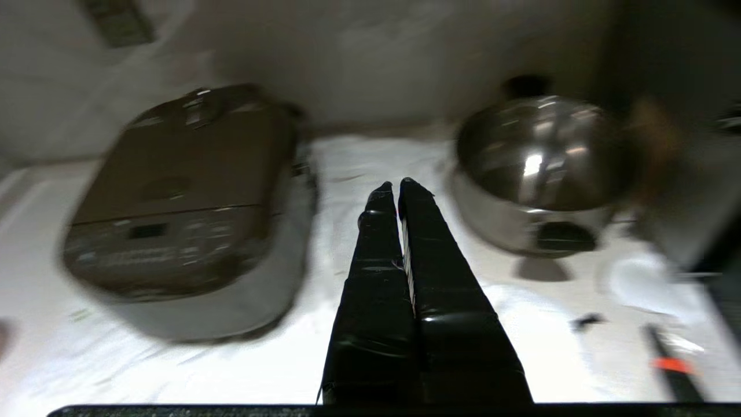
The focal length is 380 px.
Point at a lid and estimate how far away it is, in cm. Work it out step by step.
Location: (199, 155)
Endpoints: (106, 159), (294, 140)
Size in the image = sqrt((294 - 106)^2 + (159 - 140)^2) = 189 px
Real size ≈ 24.4 cm
Distance = focal length * real size / size in the image = 380 * 24.4 / 189 = 49.1 cm
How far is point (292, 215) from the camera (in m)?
0.479
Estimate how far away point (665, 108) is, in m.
0.483
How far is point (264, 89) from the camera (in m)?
0.712
